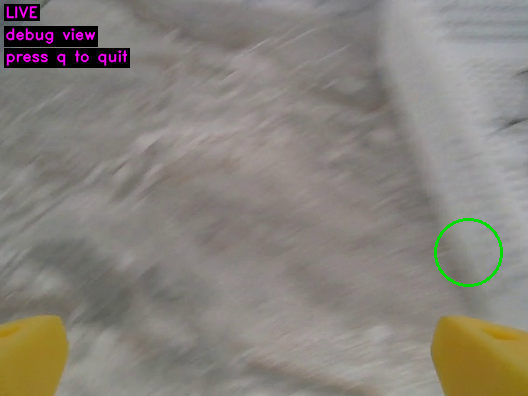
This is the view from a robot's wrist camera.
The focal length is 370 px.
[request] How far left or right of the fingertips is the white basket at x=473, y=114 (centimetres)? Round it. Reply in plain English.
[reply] The left-right offset of the white basket at x=473, y=114 with respect to the end effector is 13 cm right.
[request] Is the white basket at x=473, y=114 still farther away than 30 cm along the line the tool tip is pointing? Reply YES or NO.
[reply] NO.
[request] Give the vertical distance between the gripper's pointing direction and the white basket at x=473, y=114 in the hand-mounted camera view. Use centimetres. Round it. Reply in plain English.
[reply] Looking through the wrist camera, the vertical separation between the gripper's forward line and the white basket at x=473, y=114 is 3 cm up.
